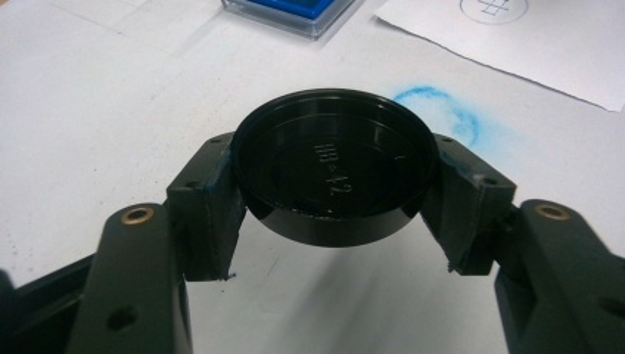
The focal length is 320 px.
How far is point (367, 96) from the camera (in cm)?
9.3
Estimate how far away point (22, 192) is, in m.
0.178
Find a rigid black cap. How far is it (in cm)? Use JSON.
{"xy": [335, 165], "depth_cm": 9.1}
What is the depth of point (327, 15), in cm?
20.8
